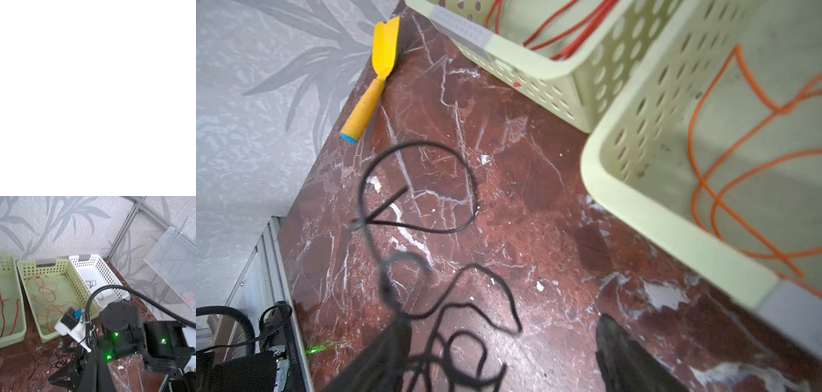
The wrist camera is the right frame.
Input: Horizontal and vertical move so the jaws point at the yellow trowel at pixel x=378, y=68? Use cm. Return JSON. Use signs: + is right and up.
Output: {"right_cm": -19.8, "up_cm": 10.2}
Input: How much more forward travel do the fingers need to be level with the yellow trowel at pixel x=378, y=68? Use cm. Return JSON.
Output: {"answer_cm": 35.8}
